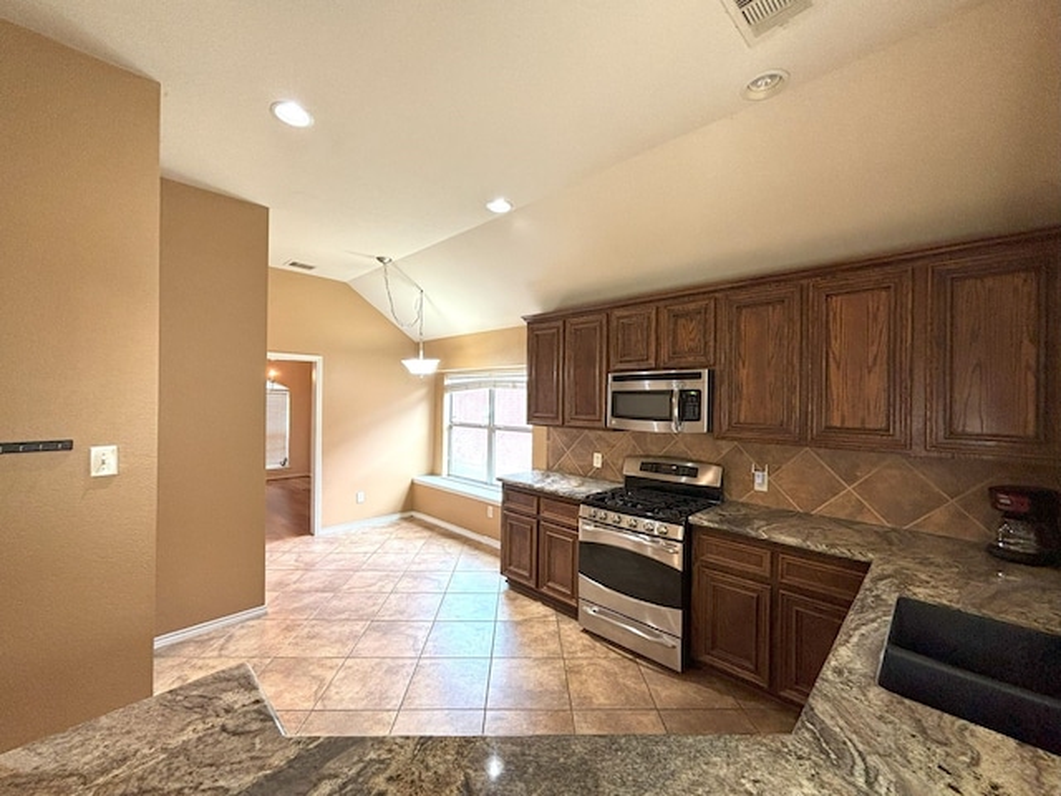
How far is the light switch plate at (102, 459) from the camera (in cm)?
181.3
